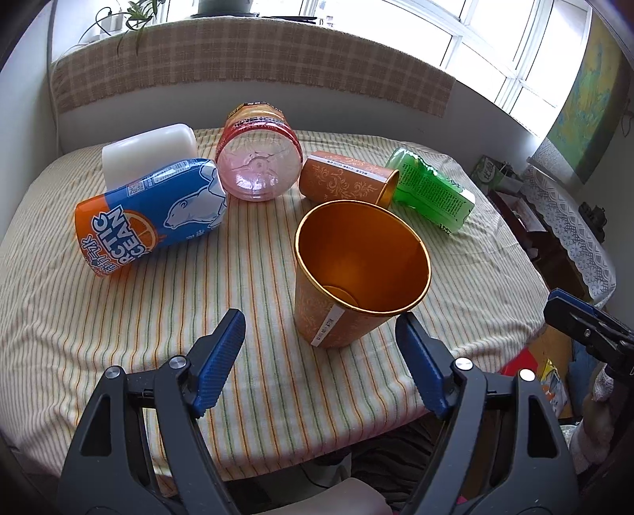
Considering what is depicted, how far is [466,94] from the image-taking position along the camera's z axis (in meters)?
0.460

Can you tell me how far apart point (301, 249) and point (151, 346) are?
12.5 centimetres

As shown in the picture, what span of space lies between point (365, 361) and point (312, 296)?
0.295 feet

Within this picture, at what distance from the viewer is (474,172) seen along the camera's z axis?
711mm

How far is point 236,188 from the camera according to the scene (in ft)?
0.716

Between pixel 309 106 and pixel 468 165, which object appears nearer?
pixel 309 106

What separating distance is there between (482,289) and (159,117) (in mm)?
591

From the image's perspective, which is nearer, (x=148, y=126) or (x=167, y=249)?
(x=167, y=249)

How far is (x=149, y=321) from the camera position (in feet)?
0.459

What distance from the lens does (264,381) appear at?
0.138 metres

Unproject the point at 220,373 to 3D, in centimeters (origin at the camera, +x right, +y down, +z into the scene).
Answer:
(-3.6, 4.5, 7.7)

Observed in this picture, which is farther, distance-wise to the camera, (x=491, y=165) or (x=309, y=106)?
(x=491, y=165)

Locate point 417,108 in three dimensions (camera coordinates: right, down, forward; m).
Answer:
(0.241, -0.343, 0.479)

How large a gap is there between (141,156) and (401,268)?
0.223 m

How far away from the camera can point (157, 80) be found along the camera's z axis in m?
0.289

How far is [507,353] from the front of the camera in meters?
0.184

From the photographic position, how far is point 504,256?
0.287m
